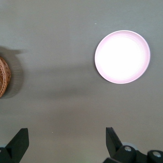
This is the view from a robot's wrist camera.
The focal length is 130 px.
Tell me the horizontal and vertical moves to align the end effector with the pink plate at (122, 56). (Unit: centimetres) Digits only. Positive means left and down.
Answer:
-19.1, -11.7
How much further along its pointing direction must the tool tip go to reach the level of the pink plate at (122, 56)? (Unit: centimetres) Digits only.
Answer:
34.5
